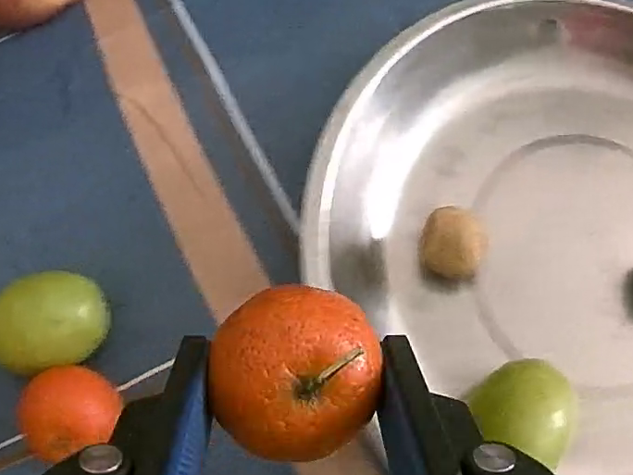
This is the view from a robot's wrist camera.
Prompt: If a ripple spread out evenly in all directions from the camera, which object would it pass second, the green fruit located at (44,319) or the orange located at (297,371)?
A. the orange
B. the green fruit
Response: B

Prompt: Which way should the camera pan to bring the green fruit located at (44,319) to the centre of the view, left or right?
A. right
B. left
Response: B

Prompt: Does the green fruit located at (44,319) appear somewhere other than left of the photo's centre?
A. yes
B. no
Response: B

